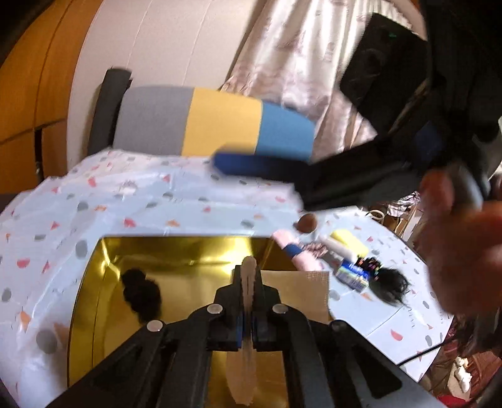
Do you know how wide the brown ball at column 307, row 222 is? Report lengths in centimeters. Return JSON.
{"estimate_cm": 6.1}
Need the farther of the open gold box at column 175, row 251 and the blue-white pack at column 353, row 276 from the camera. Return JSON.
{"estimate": "blue-white pack"}
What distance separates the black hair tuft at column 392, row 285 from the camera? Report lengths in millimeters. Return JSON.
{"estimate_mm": 310}
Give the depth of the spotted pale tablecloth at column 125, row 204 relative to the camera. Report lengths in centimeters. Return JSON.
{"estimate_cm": 37.0}
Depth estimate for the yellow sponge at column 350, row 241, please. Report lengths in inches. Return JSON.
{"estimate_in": 17.9}
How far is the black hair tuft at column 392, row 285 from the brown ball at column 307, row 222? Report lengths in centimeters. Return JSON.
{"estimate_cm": 26.4}
